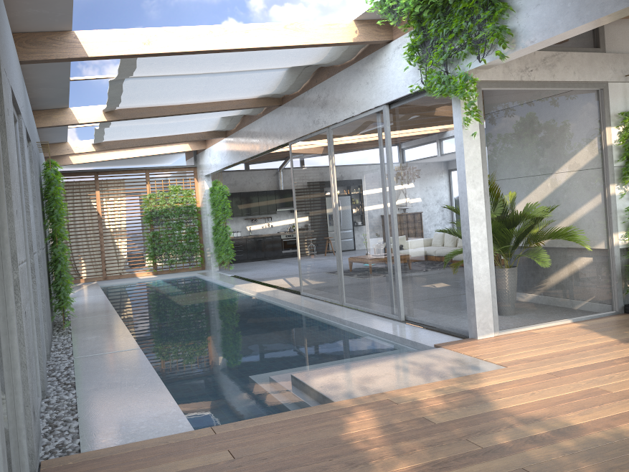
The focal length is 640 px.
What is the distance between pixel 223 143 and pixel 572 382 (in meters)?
12.2

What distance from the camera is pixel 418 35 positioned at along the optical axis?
22.0 feet

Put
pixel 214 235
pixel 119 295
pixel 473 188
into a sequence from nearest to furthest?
pixel 473 188 → pixel 119 295 → pixel 214 235

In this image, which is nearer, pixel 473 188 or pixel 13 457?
pixel 13 457

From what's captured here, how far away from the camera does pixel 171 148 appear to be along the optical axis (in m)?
17.3

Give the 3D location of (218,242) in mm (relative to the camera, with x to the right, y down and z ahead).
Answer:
(-2659, 167, 17644)

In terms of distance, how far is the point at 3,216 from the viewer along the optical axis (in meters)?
3.58

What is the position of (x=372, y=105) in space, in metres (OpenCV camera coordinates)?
(0.75, -1.69, 8.20)

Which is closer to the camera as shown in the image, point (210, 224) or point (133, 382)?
point (133, 382)

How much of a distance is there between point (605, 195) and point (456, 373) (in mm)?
3273

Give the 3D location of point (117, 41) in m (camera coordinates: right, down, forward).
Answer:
(-2.00, -1.98, 6.44)

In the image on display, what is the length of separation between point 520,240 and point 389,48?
281cm

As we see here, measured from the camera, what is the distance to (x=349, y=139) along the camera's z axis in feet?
29.4

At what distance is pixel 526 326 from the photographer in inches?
268

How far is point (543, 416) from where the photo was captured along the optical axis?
162 inches

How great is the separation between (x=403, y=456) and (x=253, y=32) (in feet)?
16.3

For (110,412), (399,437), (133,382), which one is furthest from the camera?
(133,382)

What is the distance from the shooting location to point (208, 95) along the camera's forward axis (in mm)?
10004

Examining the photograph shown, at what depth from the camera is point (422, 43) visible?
6766 millimetres

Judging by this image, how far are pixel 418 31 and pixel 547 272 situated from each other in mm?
2958

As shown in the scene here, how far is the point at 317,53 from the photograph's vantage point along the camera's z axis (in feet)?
27.0

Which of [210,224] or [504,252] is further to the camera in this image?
[210,224]

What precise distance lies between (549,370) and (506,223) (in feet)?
6.49
